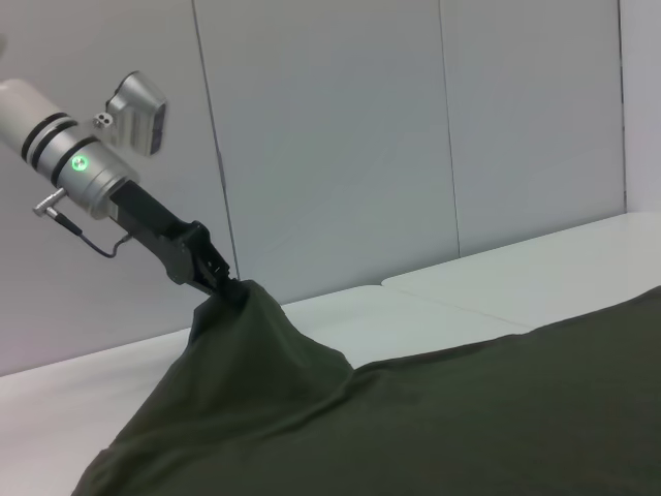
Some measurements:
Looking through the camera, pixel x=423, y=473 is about 0.412 m away.
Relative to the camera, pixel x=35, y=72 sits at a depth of 0.731 m.
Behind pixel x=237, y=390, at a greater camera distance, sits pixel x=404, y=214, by 0.431 m.
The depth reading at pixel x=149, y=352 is 0.761 m.
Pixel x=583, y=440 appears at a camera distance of 0.429 m.
